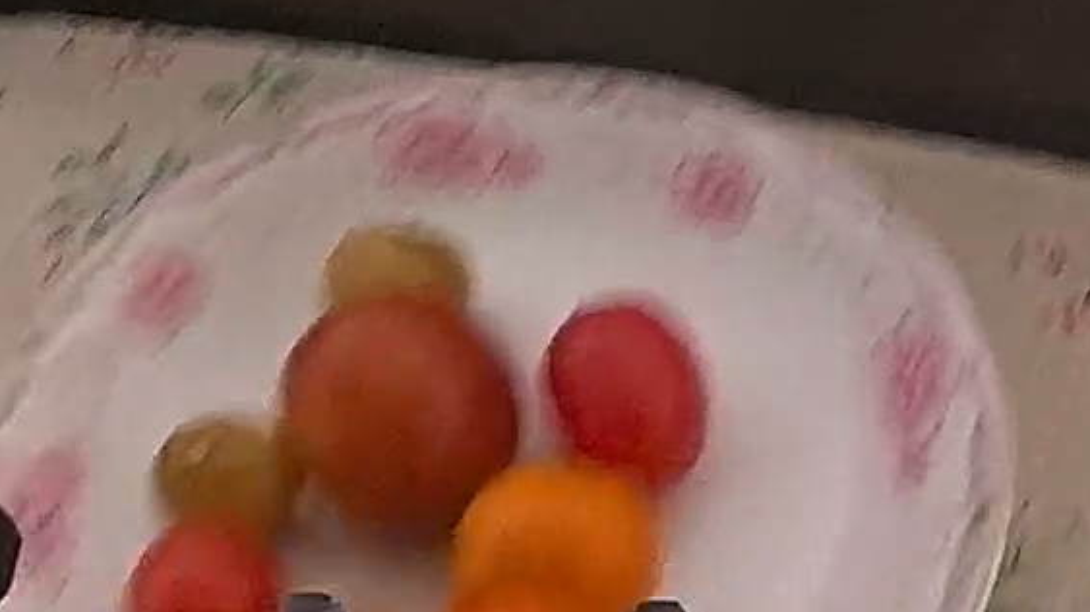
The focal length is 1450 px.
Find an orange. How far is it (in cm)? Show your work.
Position in the image: (554, 523)
Endpoints: (466, 510), (655, 572)
Apparent size = sqrt((655 - 466)^2 + (572 - 510)^2) = 199 px
Actual size: about 3.1 cm
Distance = focal length * actual size / apparent size = 1450 * 3.1 / 199 = 22.6 cm
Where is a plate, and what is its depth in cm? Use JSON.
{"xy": [833, 531], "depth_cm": 23.7}
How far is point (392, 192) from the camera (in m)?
0.30
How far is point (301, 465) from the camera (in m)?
0.24
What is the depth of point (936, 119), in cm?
30.7
